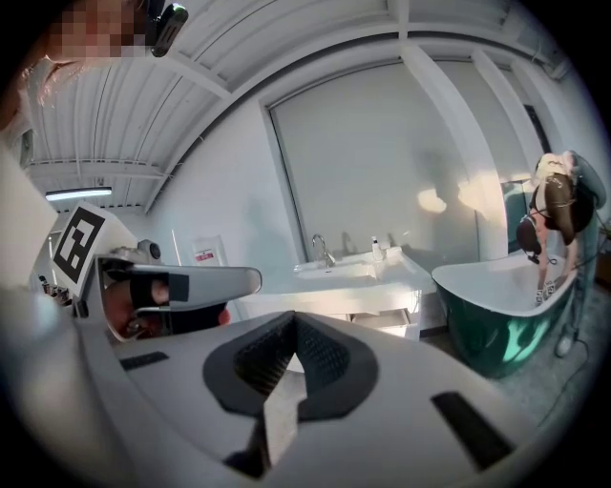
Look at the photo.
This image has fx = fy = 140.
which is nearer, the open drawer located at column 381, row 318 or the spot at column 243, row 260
The open drawer located at column 381, row 318
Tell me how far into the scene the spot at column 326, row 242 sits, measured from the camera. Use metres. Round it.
Roughly 1.14 metres
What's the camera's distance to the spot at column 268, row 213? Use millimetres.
Roughly 1157 millimetres
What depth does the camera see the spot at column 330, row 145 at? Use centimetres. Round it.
Roughly 102 centimetres
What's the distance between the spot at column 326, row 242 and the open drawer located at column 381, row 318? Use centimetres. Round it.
Roughly 68 centimetres
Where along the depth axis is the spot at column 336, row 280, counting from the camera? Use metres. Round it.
Roughly 0.89 metres
